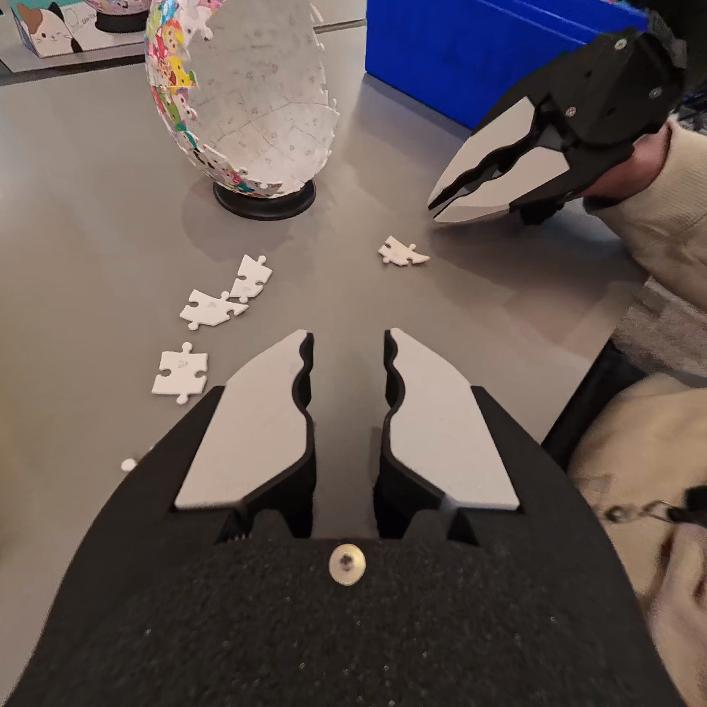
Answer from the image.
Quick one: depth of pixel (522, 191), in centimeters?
21.8 cm.
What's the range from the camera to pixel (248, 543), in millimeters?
51 mm.
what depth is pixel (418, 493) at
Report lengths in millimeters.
66 mm.
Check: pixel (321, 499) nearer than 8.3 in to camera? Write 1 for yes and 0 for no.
1
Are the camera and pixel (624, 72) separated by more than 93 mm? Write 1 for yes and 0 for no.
1
